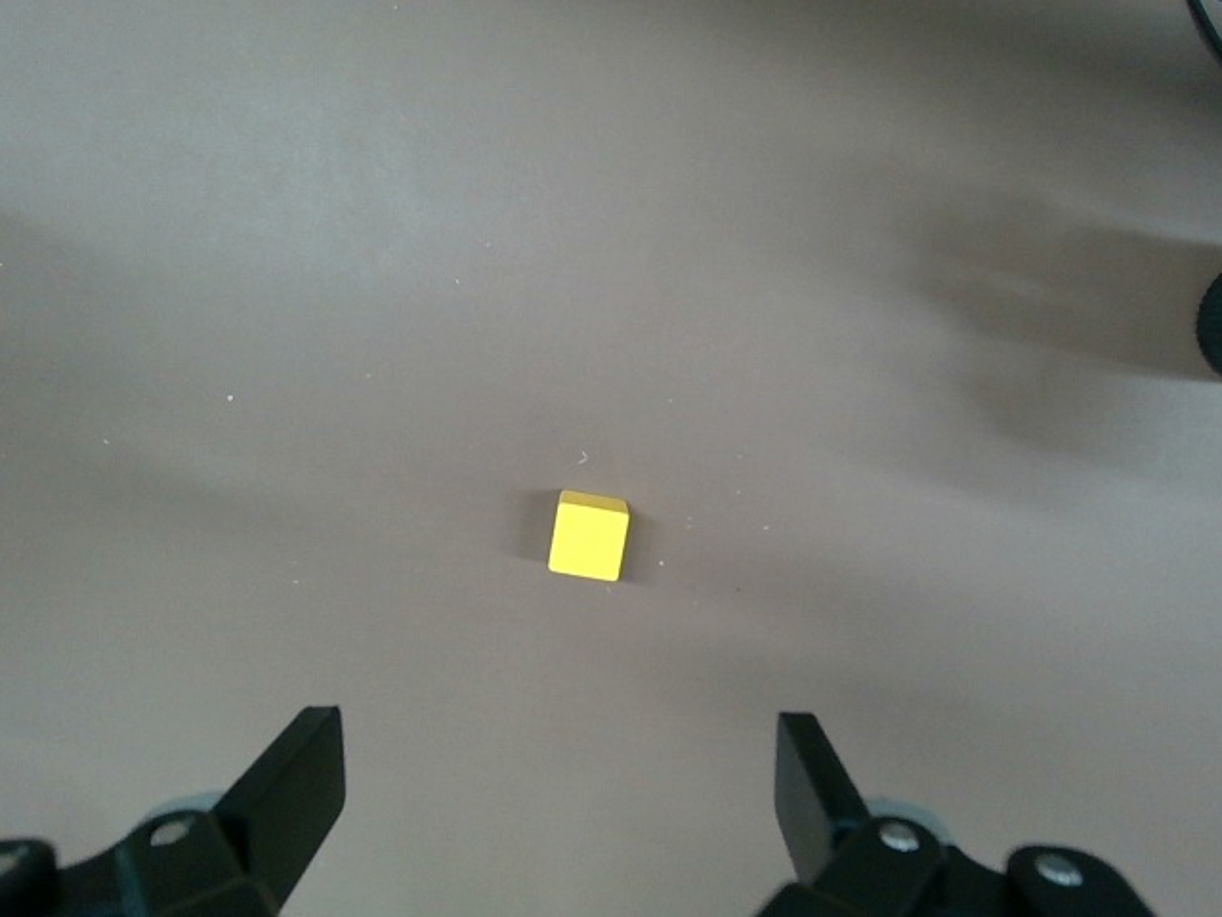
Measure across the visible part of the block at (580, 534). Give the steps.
Physical span ≈ 5.1 cm
Opposite edges: (553, 530), (627, 542)
Span in pixels = sqrt((627 - 553)^2 + (542 - 530)^2) = 75 px
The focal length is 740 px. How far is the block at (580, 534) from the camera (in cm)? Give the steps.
Distance = focal length * physical span / span in pixels = 740 * 5.1 / 75 = 50.3 cm
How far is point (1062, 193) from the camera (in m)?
0.53
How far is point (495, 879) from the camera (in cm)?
60.4
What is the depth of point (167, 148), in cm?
52.4
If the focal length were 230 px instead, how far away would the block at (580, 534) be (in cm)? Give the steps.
Distance = focal length * physical span / span in pixels = 230 * 5.1 / 75 = 15.6 cm
